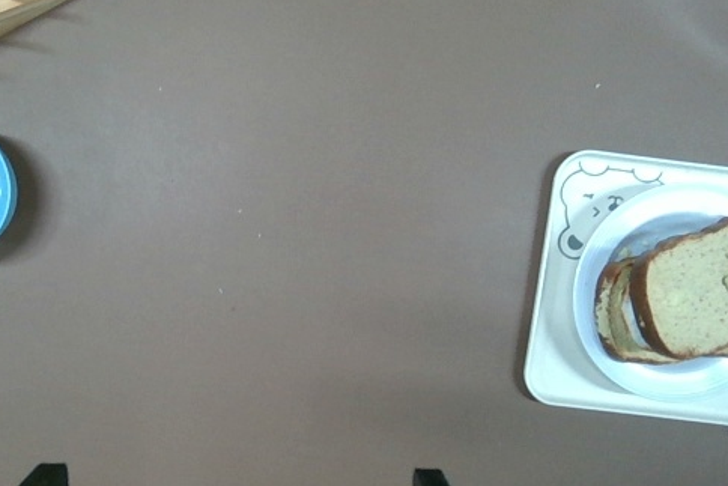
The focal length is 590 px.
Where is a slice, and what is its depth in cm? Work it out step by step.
Position in the image: (692, 285)
Endpoints: (678, 236), (720, 348)
Size in pixels = √((720 − 678)² + (348 − 236)²) = 120 px
True size ≈ 11.2 cm
Depth = focal length × true size / size in pixels = 590 × 11.2 / 120 = 55.1 cm
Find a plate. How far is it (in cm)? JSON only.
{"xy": [667, 211], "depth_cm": 57.7}
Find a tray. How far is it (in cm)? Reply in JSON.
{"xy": [596, 181], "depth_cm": 60.4}
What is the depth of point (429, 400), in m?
0.625
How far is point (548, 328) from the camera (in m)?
0.614
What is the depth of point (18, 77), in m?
0.603
